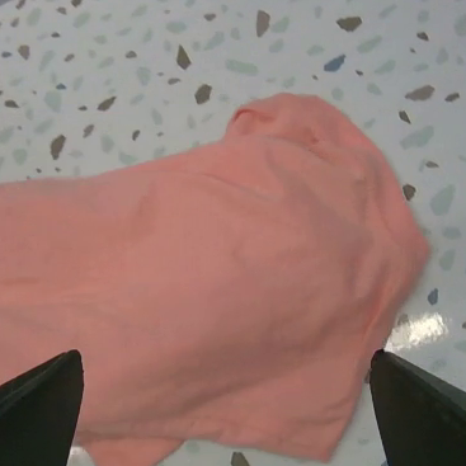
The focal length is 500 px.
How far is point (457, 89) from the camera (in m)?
0.36
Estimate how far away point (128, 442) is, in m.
0.36
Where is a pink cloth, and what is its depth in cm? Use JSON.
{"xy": [226, 281], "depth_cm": 34.3}
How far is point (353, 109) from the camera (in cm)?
38.2
